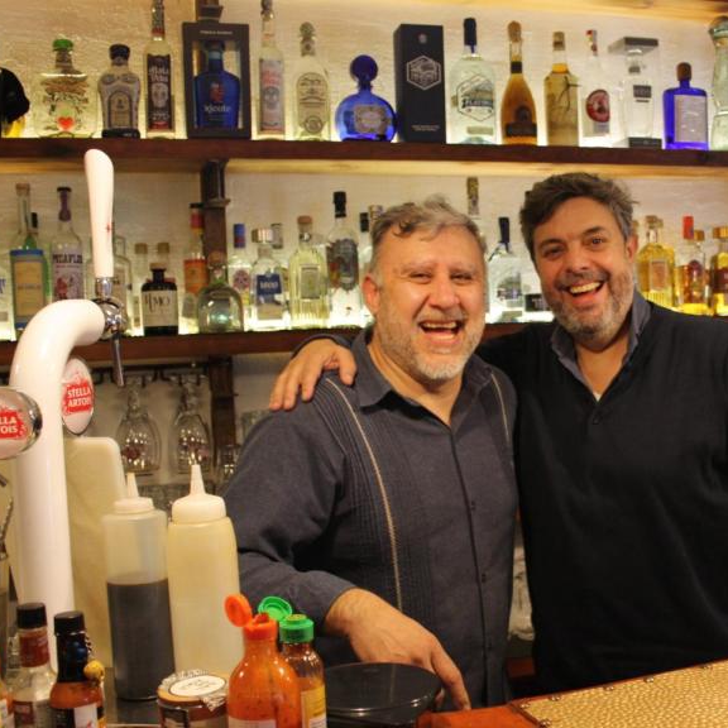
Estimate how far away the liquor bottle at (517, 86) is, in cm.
286.9
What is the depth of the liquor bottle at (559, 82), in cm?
294.9
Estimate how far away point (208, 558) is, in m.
1.11
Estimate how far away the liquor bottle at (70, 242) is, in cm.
254.3
